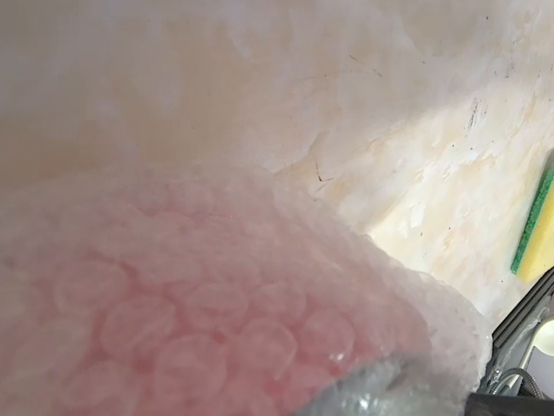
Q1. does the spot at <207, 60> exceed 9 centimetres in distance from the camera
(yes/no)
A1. yes

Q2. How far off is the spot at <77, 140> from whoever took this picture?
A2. 12.1 centimetres

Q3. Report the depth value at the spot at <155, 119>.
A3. 13.0 centimetres

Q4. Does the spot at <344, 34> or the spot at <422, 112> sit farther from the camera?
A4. the spot at <422, 112>

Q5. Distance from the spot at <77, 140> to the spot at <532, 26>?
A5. 25.6 centimetres

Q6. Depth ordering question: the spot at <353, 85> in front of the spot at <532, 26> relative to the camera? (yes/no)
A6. yes

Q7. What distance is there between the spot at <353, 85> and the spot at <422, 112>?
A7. 5.5 centimetres

